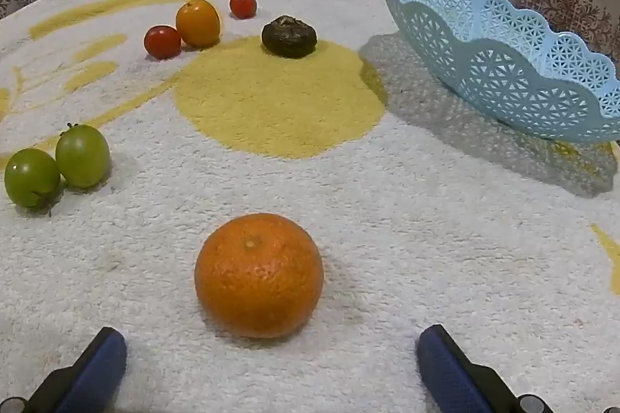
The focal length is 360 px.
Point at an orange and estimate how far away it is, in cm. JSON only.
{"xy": [258, 268], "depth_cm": 9.5}
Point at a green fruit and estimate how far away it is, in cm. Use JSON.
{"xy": [83, 154], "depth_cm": 14.5}
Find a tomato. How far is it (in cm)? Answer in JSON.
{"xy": [163, 41], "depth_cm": 23.2}
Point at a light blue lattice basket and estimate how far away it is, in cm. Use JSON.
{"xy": [533, 78], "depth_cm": 11.6}
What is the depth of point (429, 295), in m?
0.116
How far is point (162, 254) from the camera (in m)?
0.133
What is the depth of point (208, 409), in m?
0.098
